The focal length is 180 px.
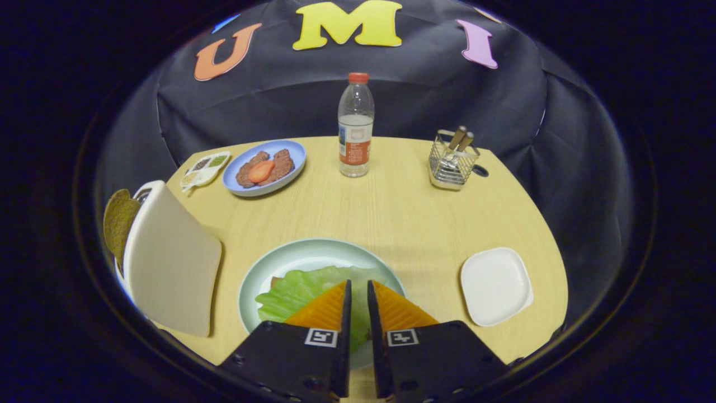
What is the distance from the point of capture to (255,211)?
0.289 metres

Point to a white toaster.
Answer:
(170, 260)

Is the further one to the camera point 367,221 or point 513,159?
point 513,159

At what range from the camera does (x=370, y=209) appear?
0.309 m

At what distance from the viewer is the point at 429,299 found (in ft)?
0.665

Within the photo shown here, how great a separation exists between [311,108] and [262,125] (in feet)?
0.682

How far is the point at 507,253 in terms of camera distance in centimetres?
23.6

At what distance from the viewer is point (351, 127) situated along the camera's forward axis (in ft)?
0.904

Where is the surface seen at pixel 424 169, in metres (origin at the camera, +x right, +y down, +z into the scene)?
(0.142, -0.094, 0.399)

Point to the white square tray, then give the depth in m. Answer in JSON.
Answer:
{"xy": [494, 285], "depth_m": 0.203}

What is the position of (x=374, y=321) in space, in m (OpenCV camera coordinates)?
(0.006, 0.077, 0.083)

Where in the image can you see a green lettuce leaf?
(296,291)

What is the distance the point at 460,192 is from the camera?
353 millimetres

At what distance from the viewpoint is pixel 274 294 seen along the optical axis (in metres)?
0.160

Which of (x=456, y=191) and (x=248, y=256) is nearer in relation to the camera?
(x=248, y=256)

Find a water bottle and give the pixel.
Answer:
(356,126)

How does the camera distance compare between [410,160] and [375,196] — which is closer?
[375,196]

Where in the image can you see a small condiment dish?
(204, 168)

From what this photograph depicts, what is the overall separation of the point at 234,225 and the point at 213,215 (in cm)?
7.6

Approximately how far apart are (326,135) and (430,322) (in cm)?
68.1

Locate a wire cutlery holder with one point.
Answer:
(451, 162)

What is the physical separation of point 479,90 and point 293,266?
0.855 meters

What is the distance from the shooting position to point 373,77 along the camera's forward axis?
0.450 meters
